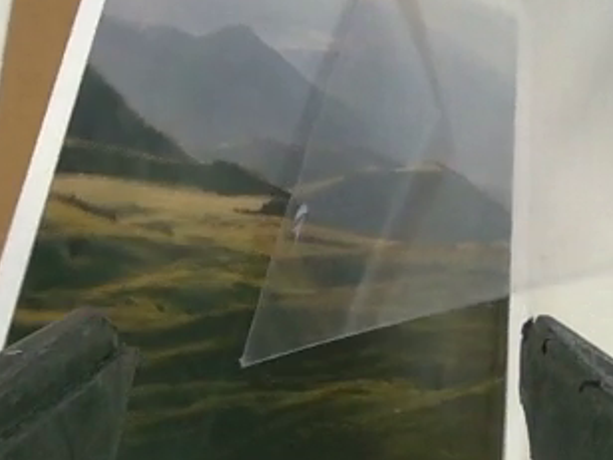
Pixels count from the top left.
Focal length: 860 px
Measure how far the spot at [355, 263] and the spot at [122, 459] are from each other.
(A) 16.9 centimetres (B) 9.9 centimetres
(A)
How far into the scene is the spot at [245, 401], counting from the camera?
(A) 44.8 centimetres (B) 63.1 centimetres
(A)
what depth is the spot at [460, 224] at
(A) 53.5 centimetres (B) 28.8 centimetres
(A)
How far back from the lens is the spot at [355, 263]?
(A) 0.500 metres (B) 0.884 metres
(A)
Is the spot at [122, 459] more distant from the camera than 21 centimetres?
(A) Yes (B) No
(A)
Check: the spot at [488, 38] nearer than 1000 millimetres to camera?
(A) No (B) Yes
(B)
